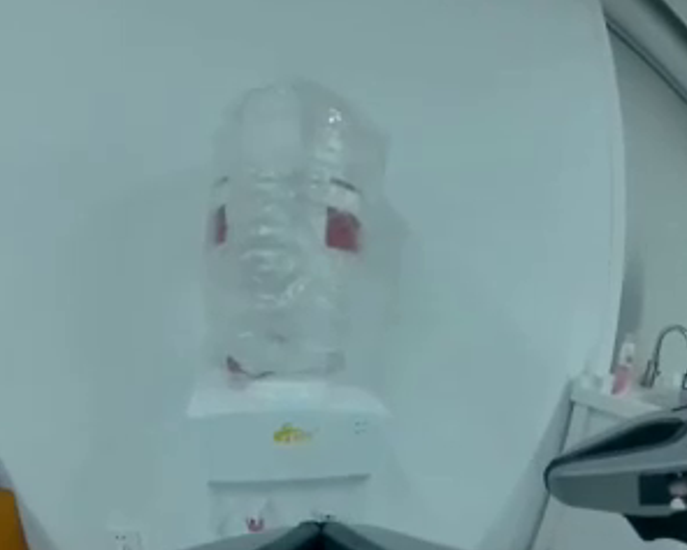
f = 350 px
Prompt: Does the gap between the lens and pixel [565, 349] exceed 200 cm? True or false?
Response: False.

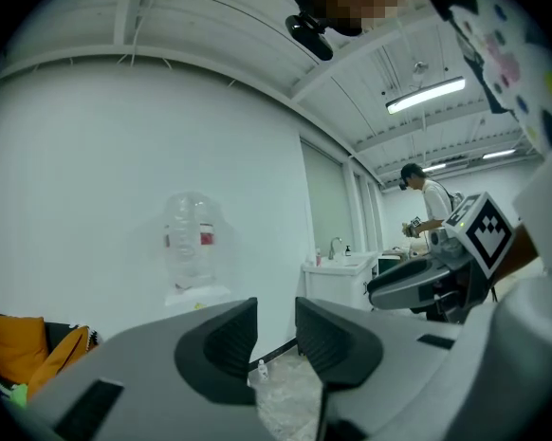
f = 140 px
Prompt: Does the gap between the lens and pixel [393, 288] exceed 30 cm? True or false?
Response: False.

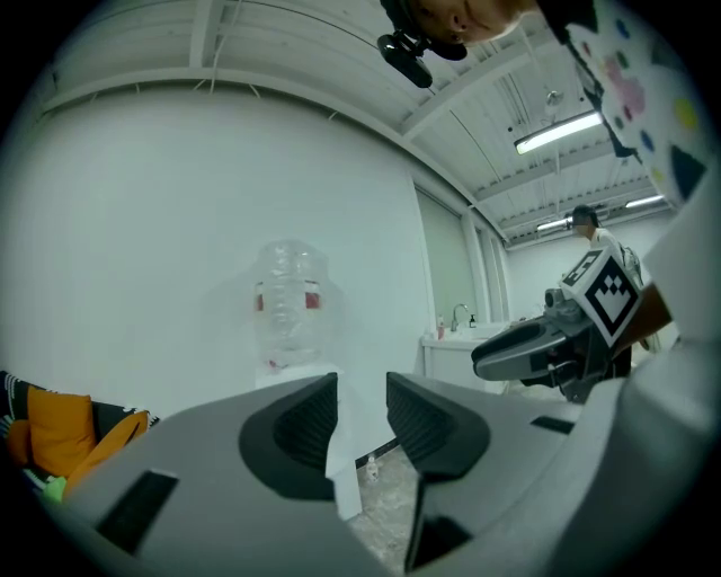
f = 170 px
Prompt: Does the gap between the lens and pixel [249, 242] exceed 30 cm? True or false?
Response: True.

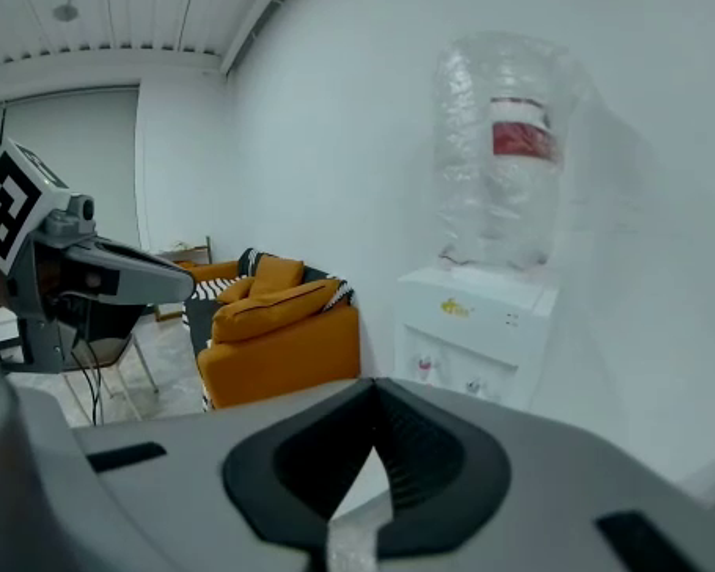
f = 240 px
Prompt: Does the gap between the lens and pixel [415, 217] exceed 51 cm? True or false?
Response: True.

